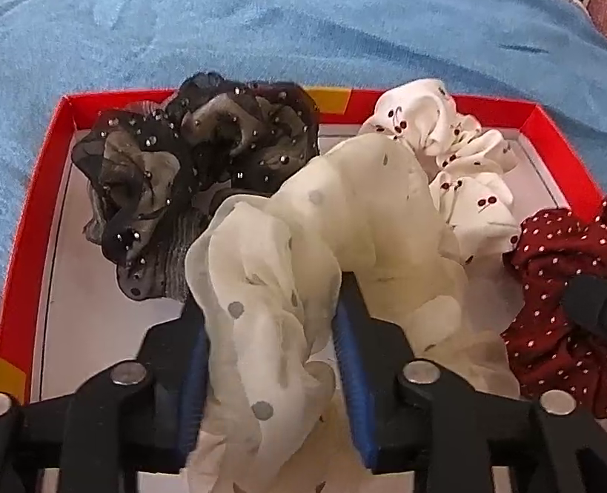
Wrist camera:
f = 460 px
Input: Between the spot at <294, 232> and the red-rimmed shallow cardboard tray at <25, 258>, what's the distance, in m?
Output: 0.103 m
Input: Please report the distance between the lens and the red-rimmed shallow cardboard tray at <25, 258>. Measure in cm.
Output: 14.4 cm
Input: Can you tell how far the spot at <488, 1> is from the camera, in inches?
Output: 13.7 in
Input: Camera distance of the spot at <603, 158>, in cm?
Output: 26.0 cm
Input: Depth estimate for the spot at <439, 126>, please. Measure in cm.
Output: 18.7 cm
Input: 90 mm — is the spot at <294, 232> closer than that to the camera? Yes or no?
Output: no
